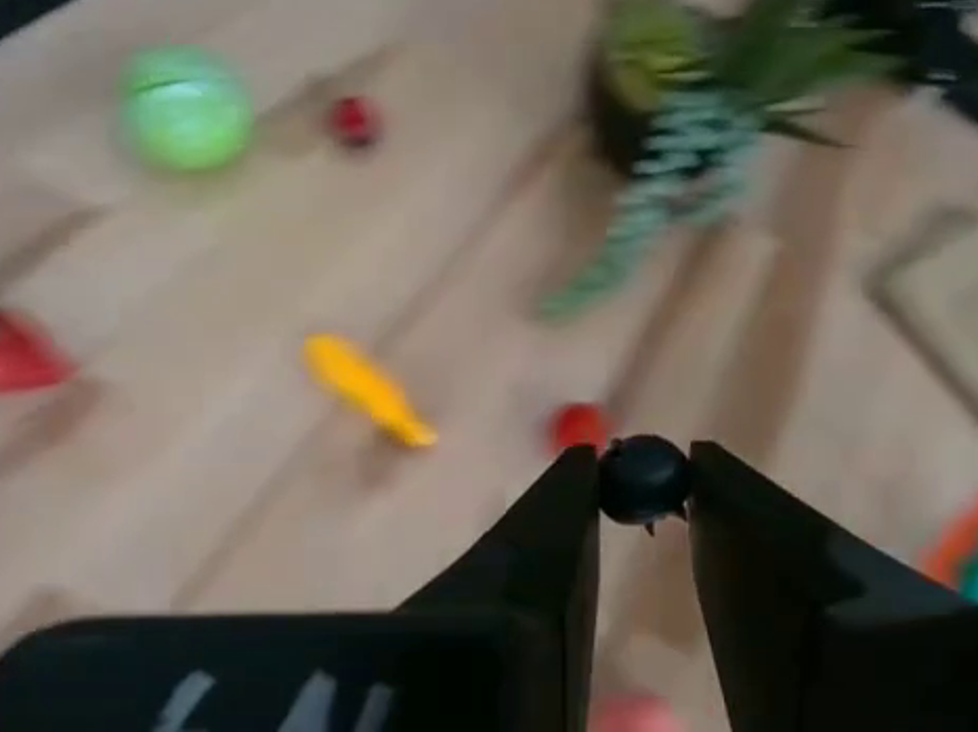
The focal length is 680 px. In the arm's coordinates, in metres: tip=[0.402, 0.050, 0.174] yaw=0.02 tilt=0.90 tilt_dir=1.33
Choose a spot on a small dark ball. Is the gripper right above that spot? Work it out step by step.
Small dark ball: pixel (645, 466)
Going straight down, the gripper lands at: (652, 471)
Offset right in the image: about -0.004 m
Offset up in the image: about -0.002 m
Image right, in the arm's axes = (cos(yaw), sin(yaw)) = (cos(0.02), sin(0.02)) = (1.000, 0.020)
Image up, in the arm's axes = (-sin(yaw), cos(yaw)) = (-0.020, 1.000)
Move = offset right * image right + offset up * image up = -0.004 * (1.000, 0.020) + (-0.002) * (-0.020, 1.000) = (-0.004, -0.002) m
New position = tip + move = (0.402, 0.050) + (-0.004, -0.002) = (0.398, 0.048) m
Distance to move = sqrt((-0.004)^2 + (-0.002)^2) = 0.004 m
Lined up (within 0.02 m)? 0.004 < 0.02, so yes
